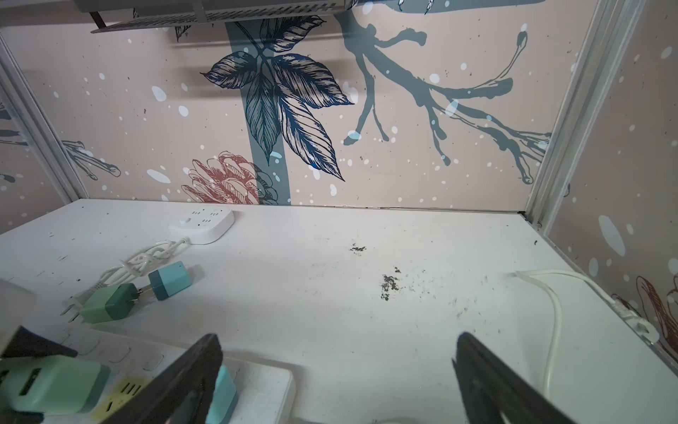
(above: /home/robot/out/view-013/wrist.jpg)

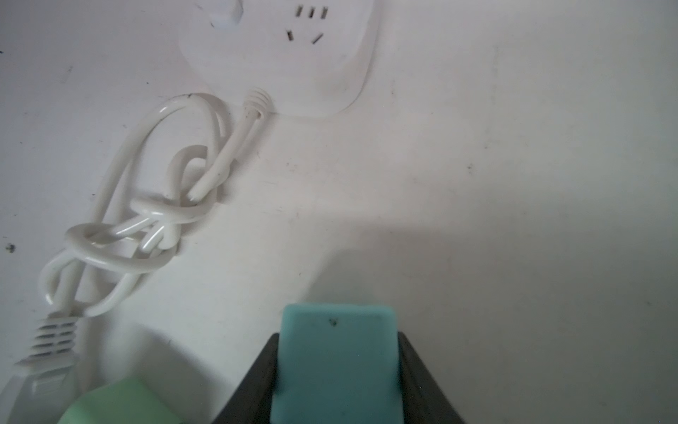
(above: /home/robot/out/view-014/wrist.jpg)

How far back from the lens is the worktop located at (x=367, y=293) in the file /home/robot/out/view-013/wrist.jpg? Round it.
Approximately 14 inches

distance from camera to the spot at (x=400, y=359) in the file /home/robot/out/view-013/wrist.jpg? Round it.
Approximately 10 inches

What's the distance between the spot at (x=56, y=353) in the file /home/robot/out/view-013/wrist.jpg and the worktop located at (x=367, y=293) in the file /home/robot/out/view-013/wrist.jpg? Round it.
Approximately 12 inches

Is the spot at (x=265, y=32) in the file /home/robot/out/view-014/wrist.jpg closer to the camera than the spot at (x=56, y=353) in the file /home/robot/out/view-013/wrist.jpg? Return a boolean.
True

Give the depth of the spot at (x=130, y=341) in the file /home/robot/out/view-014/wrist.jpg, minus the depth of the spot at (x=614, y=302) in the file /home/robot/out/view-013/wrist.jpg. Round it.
-9 inches

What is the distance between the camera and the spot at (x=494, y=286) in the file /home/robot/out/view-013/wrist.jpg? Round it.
Approximately 14 inches

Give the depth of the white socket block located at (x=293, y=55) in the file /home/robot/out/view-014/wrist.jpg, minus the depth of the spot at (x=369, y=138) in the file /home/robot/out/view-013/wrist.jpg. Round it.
-17 inches

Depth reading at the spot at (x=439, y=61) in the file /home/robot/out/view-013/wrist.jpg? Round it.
Approximately 18 inches

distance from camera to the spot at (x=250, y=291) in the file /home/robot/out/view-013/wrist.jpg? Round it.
Approximately 14 inches

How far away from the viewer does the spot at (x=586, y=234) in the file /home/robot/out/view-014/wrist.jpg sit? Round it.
Approximately 4 inches

